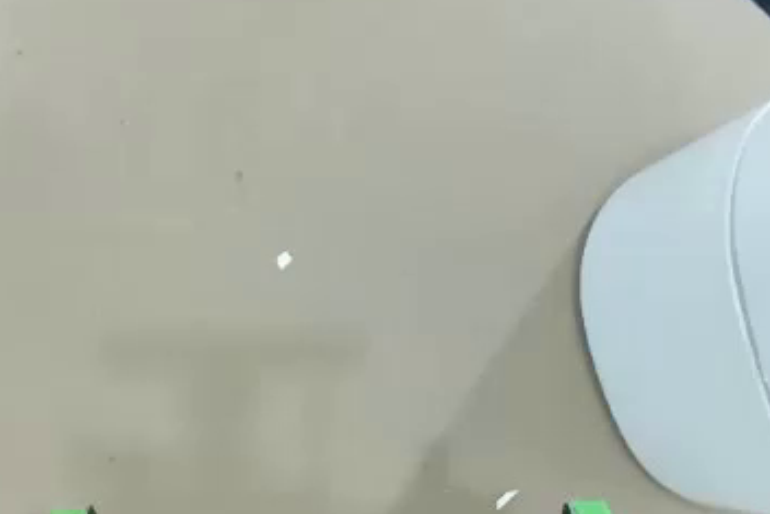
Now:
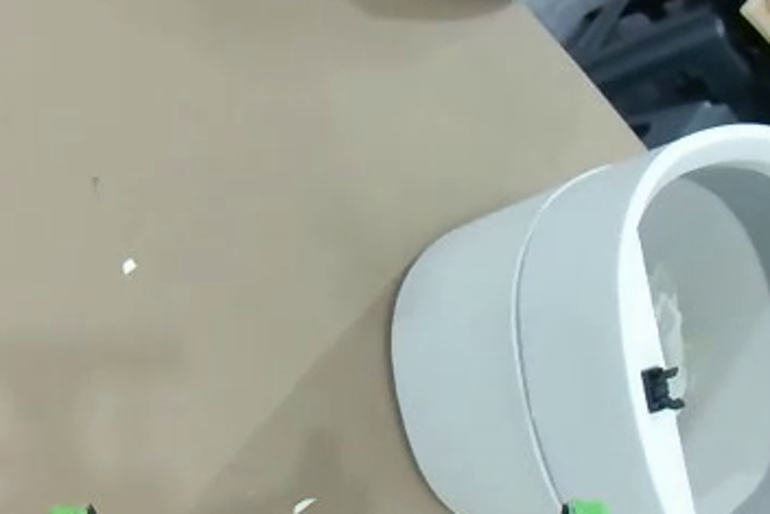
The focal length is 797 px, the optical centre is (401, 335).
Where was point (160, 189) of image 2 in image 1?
[309, 170]
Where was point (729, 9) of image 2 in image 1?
out of view
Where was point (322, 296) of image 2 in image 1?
[503, 265]
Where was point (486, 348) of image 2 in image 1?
[700, 305]
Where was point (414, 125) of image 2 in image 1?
[574, 68]
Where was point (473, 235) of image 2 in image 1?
[661, 179]
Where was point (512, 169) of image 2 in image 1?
[685, 103]
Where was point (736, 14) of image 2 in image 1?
out of view
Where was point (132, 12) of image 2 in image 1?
out of view
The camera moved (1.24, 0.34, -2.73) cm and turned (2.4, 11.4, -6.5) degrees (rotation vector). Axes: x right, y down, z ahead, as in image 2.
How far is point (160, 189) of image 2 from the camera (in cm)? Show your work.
In image 1: (309, 170)
Lens distortion: too large to triangulate
Estimated depth ≈ 27.3 cm
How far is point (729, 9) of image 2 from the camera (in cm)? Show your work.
In image 1: out of view, so can't triangulate
Estimated depth ≈ 111.4 cm
